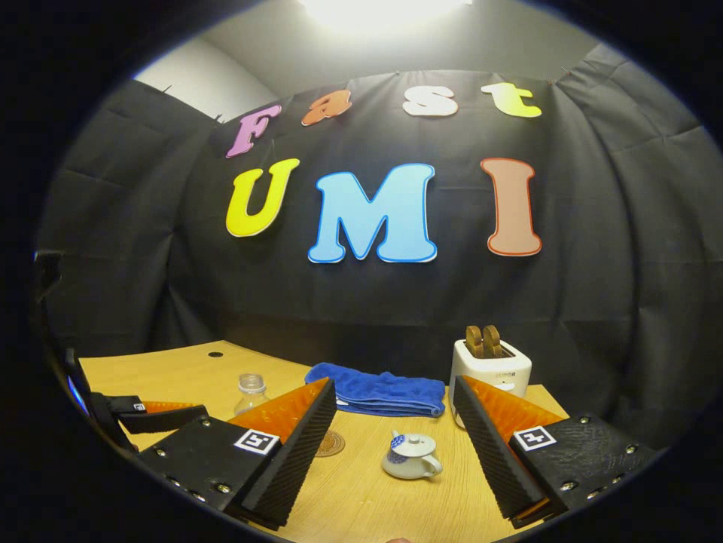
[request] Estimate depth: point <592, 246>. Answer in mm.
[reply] roughly 415 mm
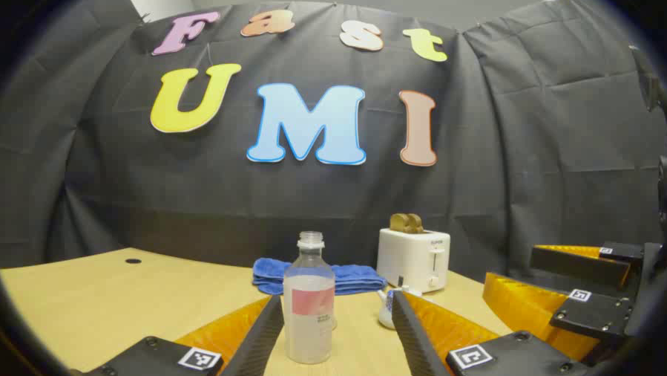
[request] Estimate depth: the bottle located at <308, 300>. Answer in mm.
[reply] roughly 249 mm
